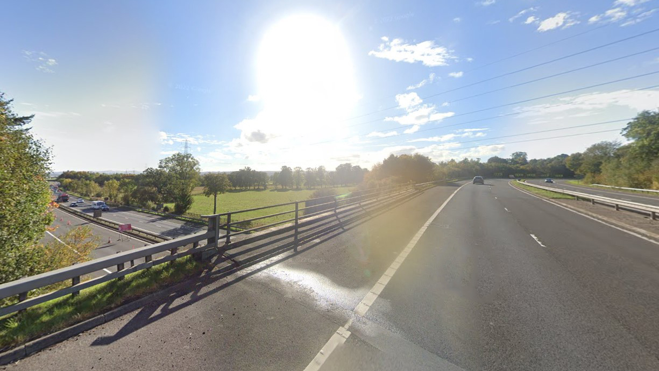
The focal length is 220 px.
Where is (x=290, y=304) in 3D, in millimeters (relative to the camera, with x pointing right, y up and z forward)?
(-676, -2069, 3814)

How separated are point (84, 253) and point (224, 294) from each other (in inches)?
583

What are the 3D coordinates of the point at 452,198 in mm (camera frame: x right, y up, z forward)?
(11384, -1223, 20297)

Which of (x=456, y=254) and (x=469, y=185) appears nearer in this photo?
(x=456, y=254)

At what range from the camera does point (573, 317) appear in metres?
3.40

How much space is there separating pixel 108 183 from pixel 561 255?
102m

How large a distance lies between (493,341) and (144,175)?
230 feet

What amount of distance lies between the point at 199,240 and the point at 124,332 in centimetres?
231

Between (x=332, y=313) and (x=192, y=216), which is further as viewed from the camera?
(x=192, y=216)

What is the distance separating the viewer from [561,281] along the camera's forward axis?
15.1 ft

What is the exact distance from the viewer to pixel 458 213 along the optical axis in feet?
42.1

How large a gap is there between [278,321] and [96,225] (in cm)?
4839

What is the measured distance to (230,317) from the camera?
339 cm

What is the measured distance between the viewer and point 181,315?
3396 mm

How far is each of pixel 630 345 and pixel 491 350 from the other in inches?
71.3

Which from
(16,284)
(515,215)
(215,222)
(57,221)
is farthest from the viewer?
(57,221)

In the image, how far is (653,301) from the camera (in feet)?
12.6

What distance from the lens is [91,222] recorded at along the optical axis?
36.4m

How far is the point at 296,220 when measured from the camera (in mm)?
8148

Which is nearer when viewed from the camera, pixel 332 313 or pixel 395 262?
pixel 332 313

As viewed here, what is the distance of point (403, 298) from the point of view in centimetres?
397

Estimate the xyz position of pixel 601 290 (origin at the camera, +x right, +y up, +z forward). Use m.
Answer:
(5.27, -2.03, 4.25)

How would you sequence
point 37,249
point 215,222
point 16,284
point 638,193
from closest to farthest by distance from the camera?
1. point 16,284
2. point 215,222
3. point 37,249
4. point 638,193
